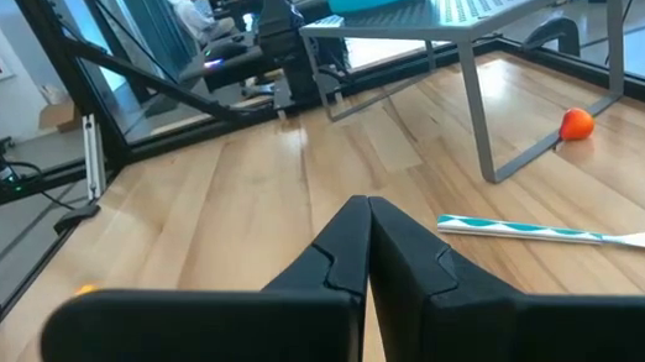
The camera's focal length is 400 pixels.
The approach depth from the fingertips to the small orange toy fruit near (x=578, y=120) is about 11.4 in.
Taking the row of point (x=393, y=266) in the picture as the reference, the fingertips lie above it.
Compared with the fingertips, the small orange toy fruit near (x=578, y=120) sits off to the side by 9.3 in to the right.
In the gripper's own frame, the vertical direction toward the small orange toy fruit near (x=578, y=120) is down.
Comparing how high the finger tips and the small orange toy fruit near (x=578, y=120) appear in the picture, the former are lower.
